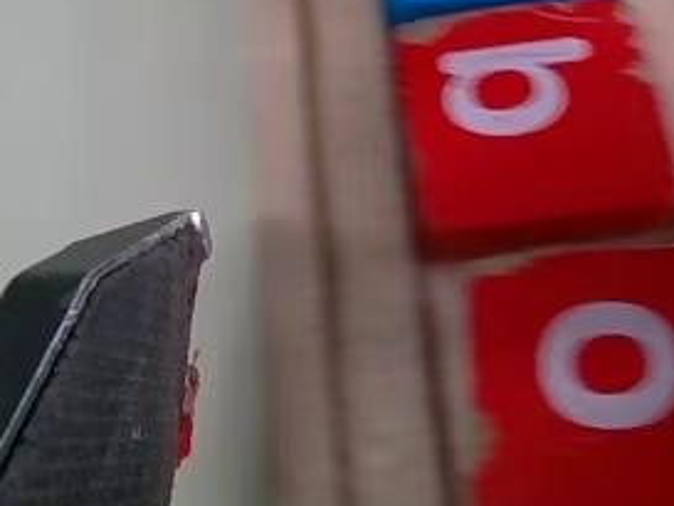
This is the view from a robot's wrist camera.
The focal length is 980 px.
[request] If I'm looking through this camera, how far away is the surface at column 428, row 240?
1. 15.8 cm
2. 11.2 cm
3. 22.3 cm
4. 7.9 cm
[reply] 2.
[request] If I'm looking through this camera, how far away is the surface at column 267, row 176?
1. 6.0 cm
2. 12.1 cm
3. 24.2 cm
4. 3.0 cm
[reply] 2.
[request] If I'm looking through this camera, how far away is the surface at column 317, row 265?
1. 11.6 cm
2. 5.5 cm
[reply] 1.
